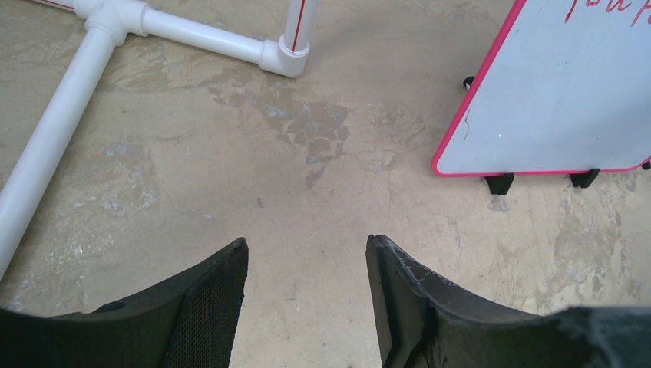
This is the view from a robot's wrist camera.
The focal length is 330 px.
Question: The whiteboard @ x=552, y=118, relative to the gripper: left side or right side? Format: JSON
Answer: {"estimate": "right"}

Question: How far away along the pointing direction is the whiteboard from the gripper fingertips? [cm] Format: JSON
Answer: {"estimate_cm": 20.9}

